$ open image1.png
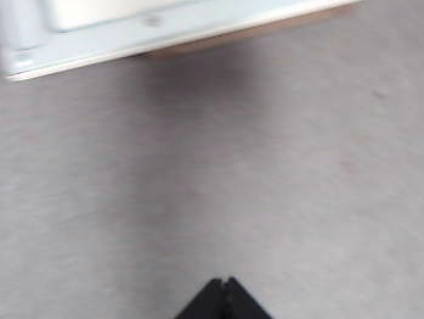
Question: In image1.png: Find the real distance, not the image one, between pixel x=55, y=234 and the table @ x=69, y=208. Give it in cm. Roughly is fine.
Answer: 2cm

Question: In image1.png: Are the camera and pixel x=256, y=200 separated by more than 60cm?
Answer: No

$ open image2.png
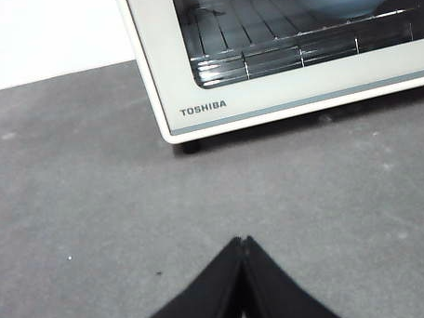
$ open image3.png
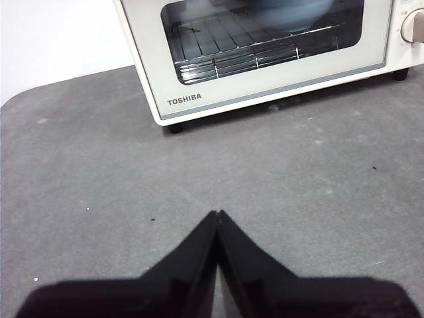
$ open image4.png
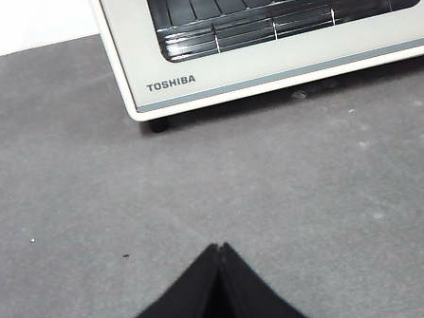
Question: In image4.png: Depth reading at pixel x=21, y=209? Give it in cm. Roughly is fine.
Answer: 35cm

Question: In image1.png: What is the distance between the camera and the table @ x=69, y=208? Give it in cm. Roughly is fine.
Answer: 34cm

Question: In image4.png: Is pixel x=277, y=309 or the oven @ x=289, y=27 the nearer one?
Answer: Pixel x=277, y=309

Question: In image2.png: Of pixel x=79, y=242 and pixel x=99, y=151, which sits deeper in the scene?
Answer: Pixel x=99, y=151

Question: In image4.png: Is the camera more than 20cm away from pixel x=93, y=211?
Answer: Yes

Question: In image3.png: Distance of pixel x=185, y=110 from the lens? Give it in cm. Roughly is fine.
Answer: 37cm

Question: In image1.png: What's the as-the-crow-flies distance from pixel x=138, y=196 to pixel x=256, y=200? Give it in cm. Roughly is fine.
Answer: 7cm

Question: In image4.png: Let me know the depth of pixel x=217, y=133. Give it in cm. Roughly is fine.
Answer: 39cm

